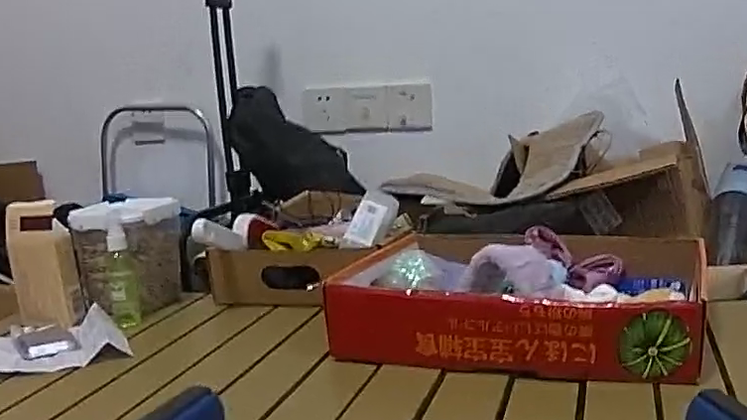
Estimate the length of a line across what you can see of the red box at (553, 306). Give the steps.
Actual size ≈ 31.9 cm
Endpoints: (323, 299), (704, 311)
Size in pixels = √((704 - 323)² + (311 - 299)²) = 381 px
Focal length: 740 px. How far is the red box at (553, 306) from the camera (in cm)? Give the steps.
Depth = focal length × actual size / size in pixels = 740 × 31.9 / 381 = 62.0 cm
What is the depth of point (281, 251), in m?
0.813
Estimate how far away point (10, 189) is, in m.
1.548
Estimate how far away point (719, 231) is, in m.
0.897
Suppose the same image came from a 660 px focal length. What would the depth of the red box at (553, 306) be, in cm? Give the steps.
Depth = focal length × actual size / size in pixels = 660 × 31.9 / 381 = 55.3 cm
